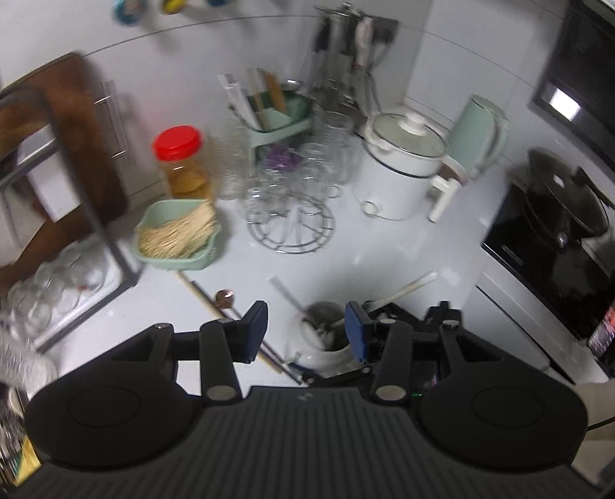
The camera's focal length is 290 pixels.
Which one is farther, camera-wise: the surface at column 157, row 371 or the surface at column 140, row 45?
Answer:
the surface at column 140, row 45
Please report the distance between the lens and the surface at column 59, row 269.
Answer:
approx. 0.345 m
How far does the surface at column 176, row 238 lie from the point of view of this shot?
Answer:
approx. 0.441 m
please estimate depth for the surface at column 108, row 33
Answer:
approx. 0.270 m
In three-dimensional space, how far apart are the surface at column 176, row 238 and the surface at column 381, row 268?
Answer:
approx. 0.370 m
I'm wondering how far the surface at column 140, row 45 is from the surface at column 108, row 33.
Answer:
approx. 0.066 m
